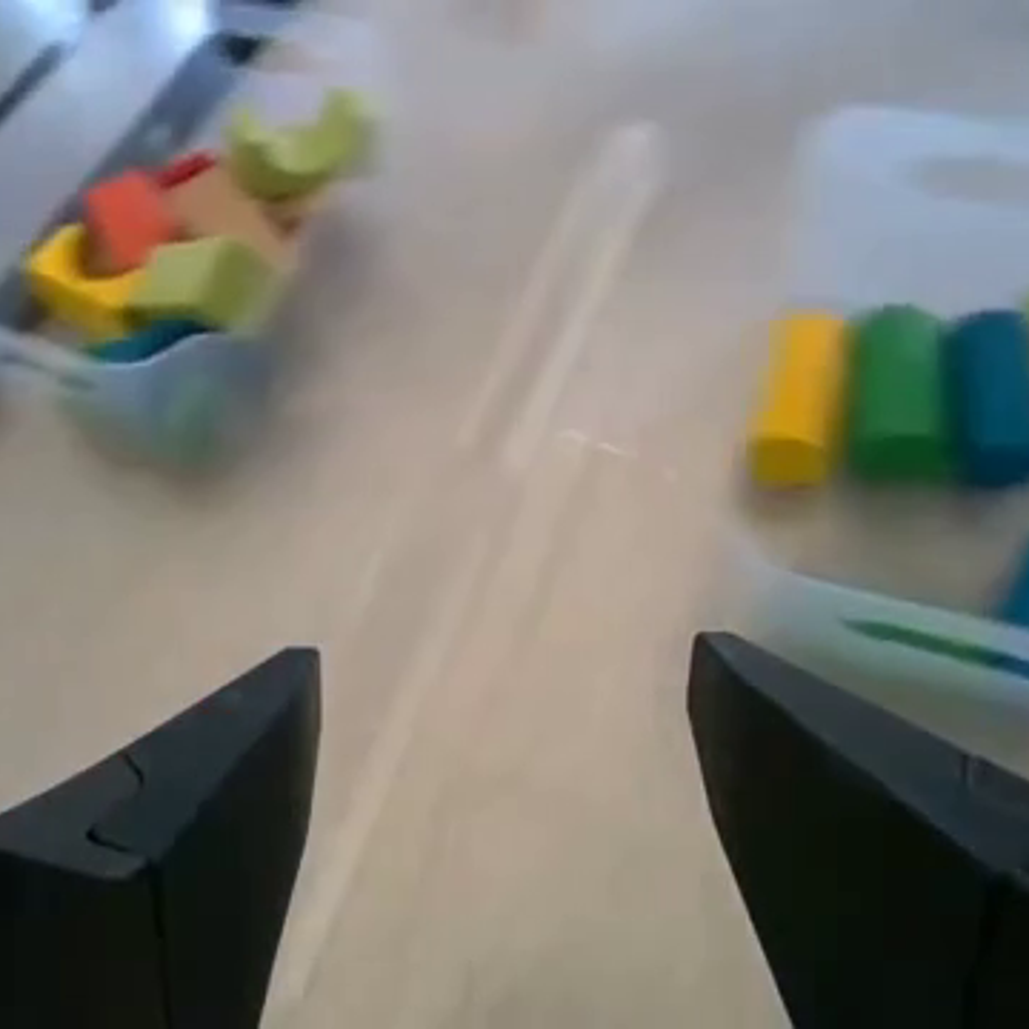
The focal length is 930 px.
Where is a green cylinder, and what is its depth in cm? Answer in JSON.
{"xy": [898, 427], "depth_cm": 31.3}
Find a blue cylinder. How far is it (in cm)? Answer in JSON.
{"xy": [998, 438], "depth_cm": 30.8}
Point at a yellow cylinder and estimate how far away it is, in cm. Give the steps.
Position in the image: (801, 390)
Edges: (786, 485), (811, 312)
Size in pixels = √((811 − 786)² + (485 − 312)²) = 175 px
Actual size ≈ 6.5 cm
Distance from the camera = focal length × actual size ÷ size in pixels = 930 × 6.5 ÷ 175 = 34.5 cm
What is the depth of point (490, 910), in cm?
28.5
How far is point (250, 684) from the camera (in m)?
0.089
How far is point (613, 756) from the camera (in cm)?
30.4
